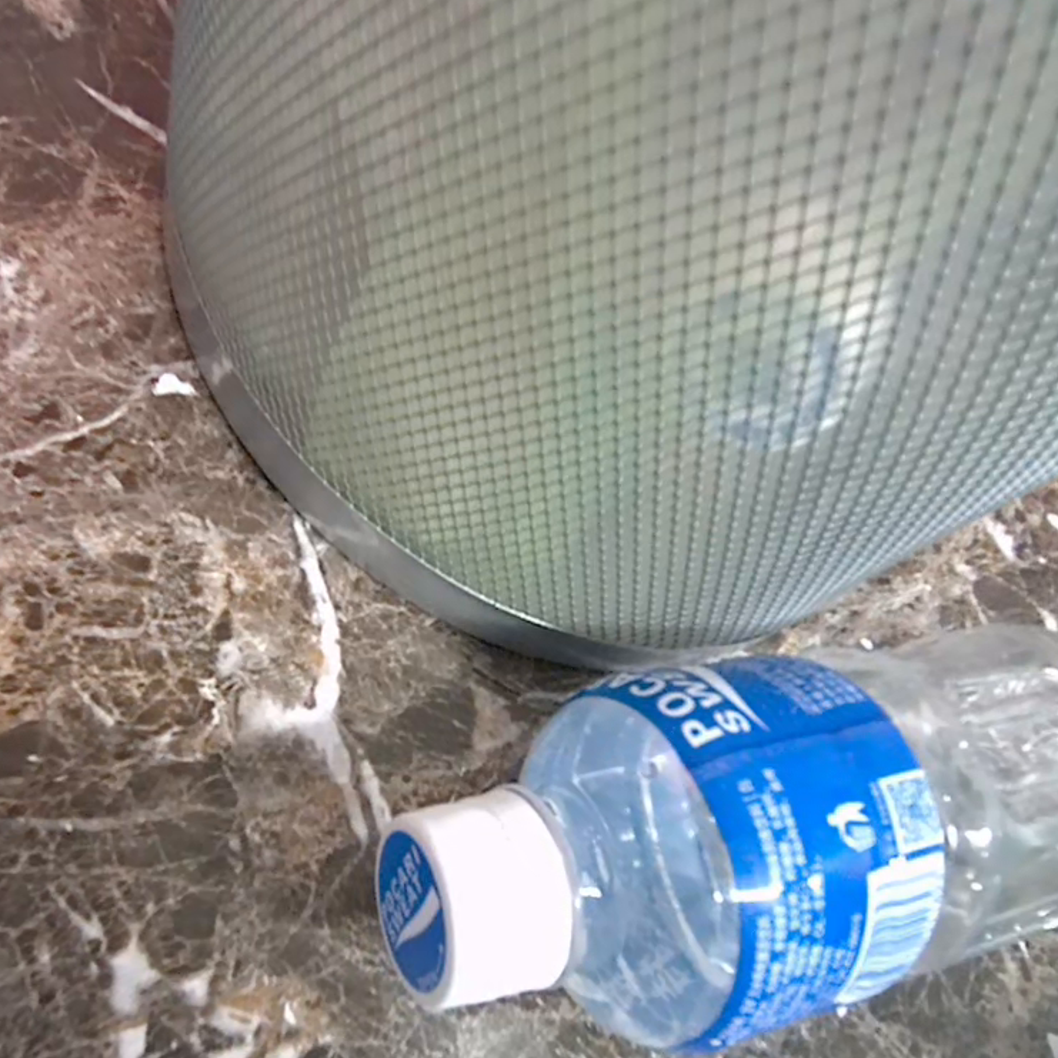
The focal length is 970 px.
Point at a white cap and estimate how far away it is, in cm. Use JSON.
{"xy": [476, 885], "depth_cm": 14.8}
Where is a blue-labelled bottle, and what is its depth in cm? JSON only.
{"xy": [761, 833], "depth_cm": 15.1}
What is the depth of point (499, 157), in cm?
13.4
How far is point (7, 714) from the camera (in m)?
0.182
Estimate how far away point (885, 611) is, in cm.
27.6
